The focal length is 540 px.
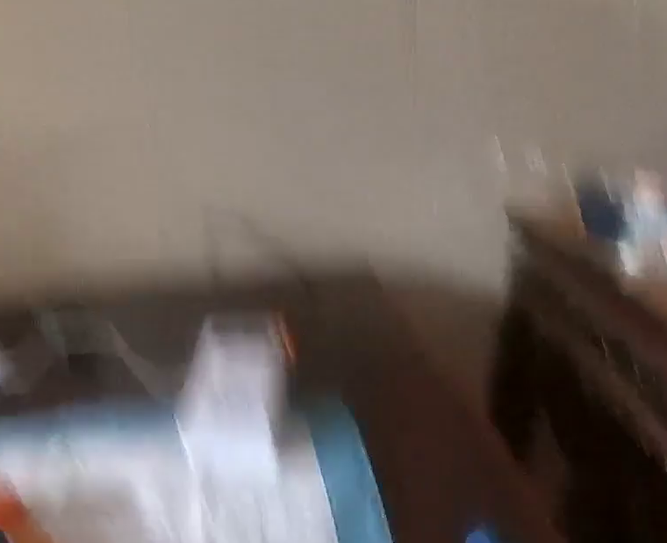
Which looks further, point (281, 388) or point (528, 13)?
point (528, 13)

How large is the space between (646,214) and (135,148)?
2.235 feet

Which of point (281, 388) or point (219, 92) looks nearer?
point (281, 388)

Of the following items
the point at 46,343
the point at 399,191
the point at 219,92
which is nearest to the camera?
the point at 46,343

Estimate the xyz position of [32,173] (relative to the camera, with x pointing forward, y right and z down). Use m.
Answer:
(0.668, -0.410, -0.153)

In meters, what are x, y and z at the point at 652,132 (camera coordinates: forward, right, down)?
(0.837, 0.583, -0.272)

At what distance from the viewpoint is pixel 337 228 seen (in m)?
0.795

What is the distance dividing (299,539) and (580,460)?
497 mm

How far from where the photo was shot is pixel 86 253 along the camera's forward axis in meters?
0.726

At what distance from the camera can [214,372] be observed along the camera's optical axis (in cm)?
38.0

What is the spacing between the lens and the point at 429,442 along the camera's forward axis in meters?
0.382

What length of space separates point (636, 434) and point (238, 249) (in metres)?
0.570

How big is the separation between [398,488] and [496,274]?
60.3 cm

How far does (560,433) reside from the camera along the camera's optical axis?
0.685 meters

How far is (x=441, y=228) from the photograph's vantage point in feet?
2.723

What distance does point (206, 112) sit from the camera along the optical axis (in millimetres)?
698

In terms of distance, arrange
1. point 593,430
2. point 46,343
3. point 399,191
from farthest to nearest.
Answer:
point 399,191, point 593,430, point 46,343

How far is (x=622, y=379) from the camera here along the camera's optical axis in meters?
0.564

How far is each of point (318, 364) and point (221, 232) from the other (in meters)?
0.347

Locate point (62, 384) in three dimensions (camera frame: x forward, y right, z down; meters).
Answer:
(0.421, -0.234, 0.094)

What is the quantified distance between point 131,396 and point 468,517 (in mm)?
280

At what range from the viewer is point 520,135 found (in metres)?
0.798
